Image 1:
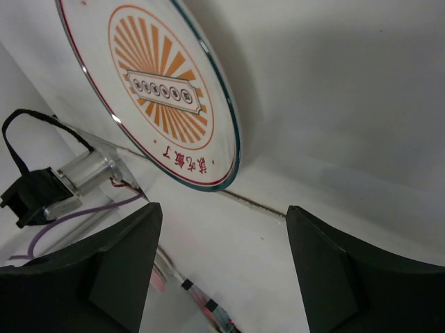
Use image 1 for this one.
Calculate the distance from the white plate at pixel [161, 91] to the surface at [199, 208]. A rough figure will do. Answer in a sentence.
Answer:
I'd say 17 centimetres.
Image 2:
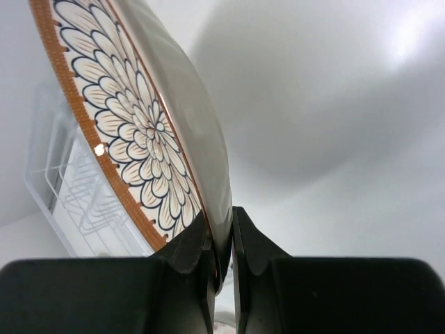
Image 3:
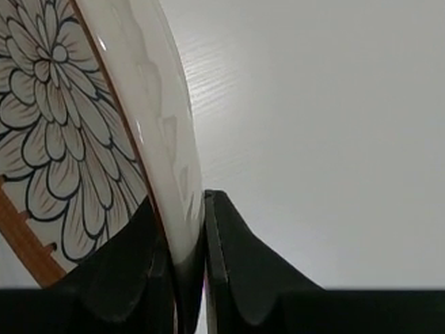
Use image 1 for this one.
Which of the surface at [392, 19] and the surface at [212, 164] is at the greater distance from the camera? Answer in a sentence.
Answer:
It's the surface at [212, 164].
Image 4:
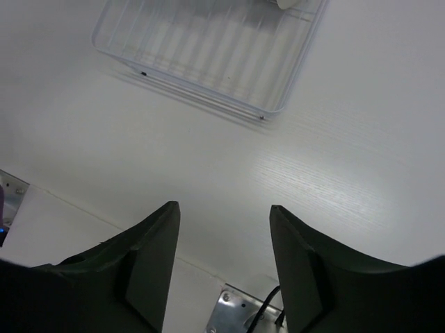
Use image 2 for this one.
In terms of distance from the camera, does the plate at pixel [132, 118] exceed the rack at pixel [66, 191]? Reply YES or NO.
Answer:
NO.
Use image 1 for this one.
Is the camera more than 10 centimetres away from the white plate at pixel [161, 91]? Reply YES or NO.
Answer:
YES.
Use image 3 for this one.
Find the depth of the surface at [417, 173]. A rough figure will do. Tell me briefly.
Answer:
48 centimetres or so.
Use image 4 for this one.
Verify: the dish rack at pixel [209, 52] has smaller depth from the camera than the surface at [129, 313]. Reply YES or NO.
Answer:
NO.
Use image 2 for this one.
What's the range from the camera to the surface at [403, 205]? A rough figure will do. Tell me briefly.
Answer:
Estimated at 26 centimetres.
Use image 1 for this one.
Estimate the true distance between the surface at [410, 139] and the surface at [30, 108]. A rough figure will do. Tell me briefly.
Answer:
Best guess: 85 centimetres.
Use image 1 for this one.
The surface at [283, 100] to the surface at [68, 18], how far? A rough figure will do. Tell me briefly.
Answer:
Close to 20 centimetres.
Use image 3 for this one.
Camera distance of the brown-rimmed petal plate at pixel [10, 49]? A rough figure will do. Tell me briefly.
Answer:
About 20 centimetres from the camera.
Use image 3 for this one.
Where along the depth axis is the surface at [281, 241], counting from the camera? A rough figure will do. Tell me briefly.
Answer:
Depth: 43 centimetres.
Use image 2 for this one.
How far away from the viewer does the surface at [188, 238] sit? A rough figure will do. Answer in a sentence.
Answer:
It's roughly 9 centimetres from the lens.
